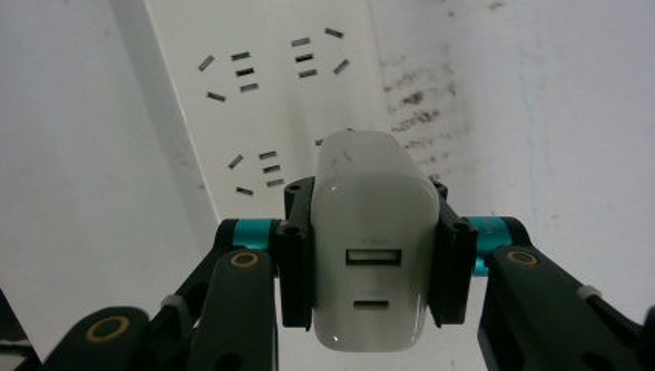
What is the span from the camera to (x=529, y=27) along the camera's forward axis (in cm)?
17.0

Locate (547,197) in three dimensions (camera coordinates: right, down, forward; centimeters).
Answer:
(12.8, 0.7, 19.4)

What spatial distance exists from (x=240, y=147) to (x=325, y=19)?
0.06 metres

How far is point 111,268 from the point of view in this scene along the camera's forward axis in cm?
18.3

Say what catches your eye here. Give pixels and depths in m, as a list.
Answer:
- white charger block (373, 238): 0.081 m

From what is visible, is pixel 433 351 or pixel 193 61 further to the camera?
pixel 433 351

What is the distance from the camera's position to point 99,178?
0.17m

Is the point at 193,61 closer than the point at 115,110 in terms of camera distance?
Yes

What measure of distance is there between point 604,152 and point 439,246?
0.17 meters

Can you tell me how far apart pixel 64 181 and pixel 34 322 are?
0.281 feet

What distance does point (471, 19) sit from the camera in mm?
167

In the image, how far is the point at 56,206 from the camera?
0.567ft

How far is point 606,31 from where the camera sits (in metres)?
0.17

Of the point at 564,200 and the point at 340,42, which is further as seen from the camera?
the point at 564,200

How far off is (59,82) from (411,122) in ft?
0.57

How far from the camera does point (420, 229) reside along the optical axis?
0.08 meters

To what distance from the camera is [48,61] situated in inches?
6.16

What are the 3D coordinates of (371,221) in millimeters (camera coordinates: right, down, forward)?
(11, 9, 80)
